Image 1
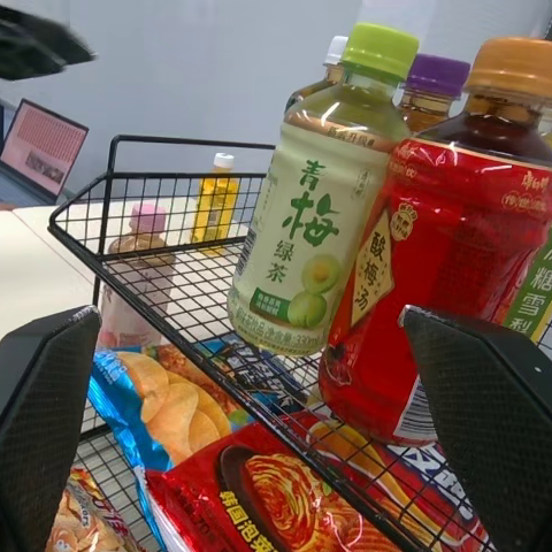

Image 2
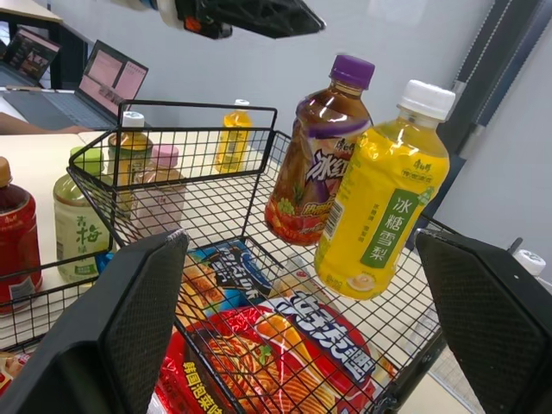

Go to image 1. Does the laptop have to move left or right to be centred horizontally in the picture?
right
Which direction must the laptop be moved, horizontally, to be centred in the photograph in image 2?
right
